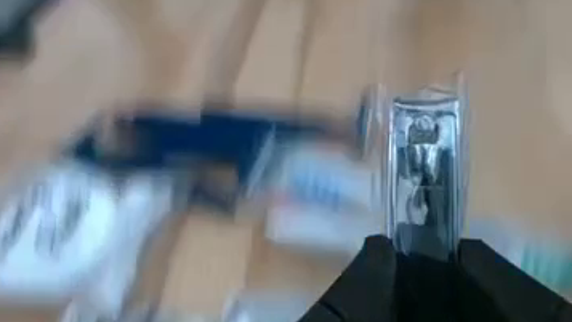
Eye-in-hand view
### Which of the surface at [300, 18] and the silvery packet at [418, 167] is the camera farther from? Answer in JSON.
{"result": "surface at [300, 18]"}

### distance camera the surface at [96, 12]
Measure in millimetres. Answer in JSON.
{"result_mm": 478}

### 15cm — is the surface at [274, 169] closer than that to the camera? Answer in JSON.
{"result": false}

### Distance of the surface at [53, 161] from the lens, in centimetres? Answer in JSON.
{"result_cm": 34.0}

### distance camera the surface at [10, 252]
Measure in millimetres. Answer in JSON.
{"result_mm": 264}

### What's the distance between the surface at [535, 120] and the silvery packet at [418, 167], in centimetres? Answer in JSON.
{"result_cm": 29.1}

